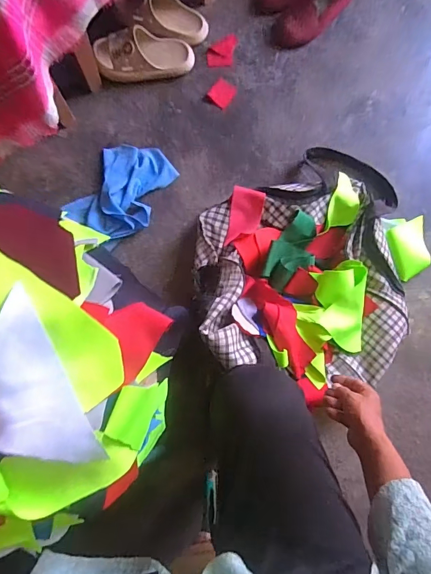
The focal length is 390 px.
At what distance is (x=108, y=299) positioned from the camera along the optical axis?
0.373 meters

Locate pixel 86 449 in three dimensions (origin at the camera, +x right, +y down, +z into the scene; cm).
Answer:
(-11.2, 14.2, 33.6)

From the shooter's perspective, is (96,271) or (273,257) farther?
(273,257)

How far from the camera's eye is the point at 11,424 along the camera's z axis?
12.34 inches

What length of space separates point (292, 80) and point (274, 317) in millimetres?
591

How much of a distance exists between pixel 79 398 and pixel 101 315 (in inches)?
2.95

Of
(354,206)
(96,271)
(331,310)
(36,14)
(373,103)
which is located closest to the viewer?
(96,271)

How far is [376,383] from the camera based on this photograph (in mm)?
773

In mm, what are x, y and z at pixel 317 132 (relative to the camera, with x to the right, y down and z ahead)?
(239, -359, 940)

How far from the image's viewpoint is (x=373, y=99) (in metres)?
0.972

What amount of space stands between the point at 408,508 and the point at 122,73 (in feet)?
3.163

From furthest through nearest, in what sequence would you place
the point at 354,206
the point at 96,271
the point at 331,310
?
the point at 354,206 → the point at 331,310 → the point at 96,271

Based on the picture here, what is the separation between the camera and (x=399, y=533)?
1.280 feet

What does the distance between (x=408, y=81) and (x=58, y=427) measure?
3.541ft

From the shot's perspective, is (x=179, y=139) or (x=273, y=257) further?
(x=179, y=139)

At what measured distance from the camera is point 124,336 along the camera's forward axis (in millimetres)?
374

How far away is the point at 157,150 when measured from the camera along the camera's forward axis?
91.2 cm

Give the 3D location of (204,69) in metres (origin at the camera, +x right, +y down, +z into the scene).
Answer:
(-0.025, -0.502, 0.955)

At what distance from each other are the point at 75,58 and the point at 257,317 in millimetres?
651

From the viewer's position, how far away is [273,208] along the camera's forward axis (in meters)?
0.833

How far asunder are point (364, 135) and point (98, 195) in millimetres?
623

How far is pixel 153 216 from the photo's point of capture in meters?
0.874

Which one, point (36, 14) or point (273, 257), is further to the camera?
point (273, 257)
